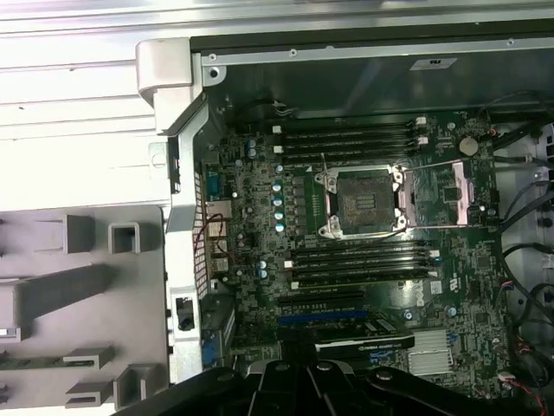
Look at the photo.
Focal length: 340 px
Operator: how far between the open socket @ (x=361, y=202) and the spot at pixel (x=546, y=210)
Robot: 0.210 m
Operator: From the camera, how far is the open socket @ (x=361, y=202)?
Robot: 0.358 m
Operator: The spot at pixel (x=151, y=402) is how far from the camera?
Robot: 0.093 m
